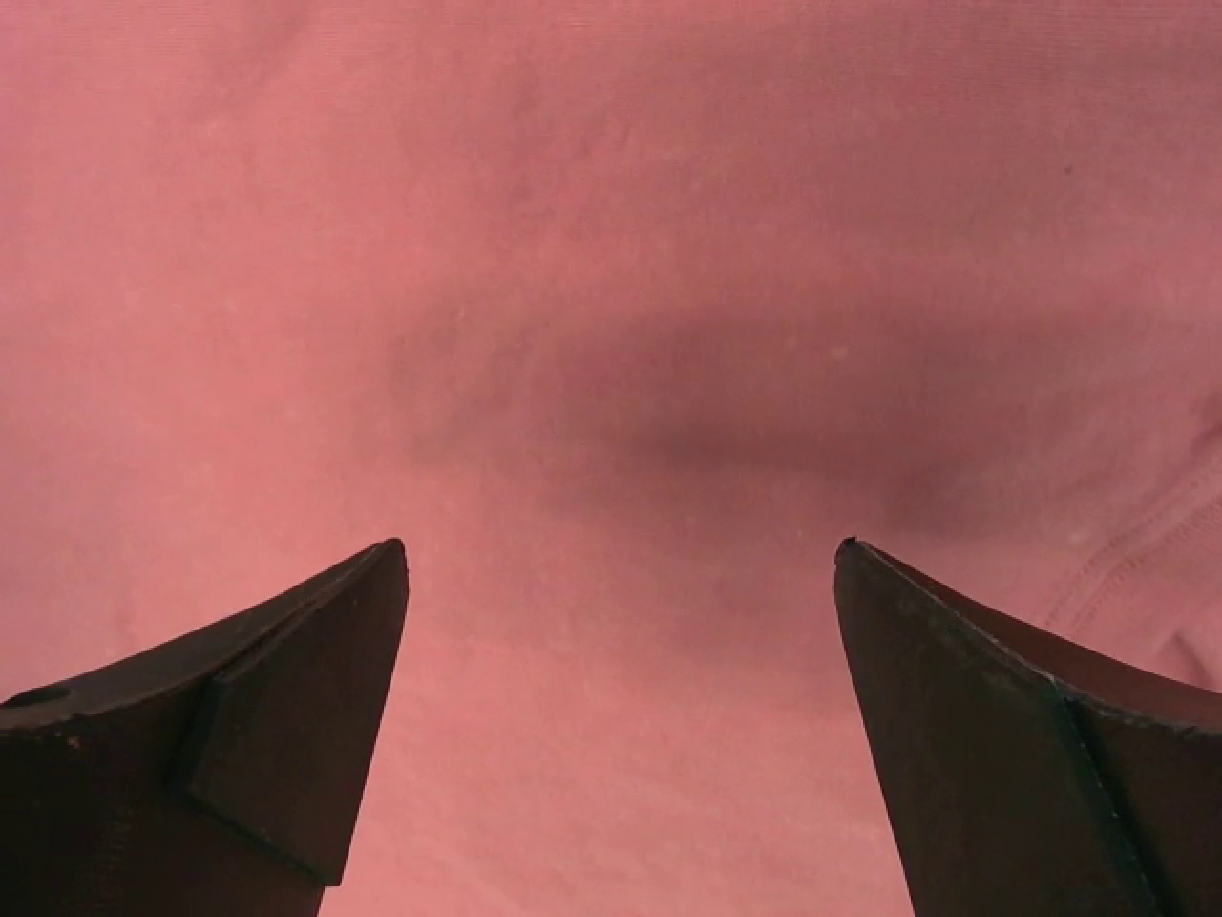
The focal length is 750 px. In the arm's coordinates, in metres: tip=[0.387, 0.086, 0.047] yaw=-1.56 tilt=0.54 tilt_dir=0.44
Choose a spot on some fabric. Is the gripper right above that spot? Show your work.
Fabric: at (621, 304)
Spot straight below the gripper: (658, 486)
Gap right in the picture ≈ -0.009 m
Gap up in the picture ≈ 0.044 m
Picture right, in the arm's axes = (cos(yaw), sin(yaw)) = (cos(-1.56), sin(-1.56)) = (0.011, -1.000)
Picture up, in the arm's axes = (-sin(yaw), cos(yaw)) = (1.000, 0.011)
Move = gap right * picture right + gap up * picture up = -0.009 * (0.011, -1.000) + 0.044 * (1.000, 0.011) = (0.044, 0.009) m
Goal = tip + move = (0.387, 0.086) + (0.044, 0.009) = (0.431, 0.095) m
Distance to move = sqrt(0.044^2 + 0.009^2) = 0.045 m
Lined up (within 0.02 m)? 0.045 >= 0.02, so no
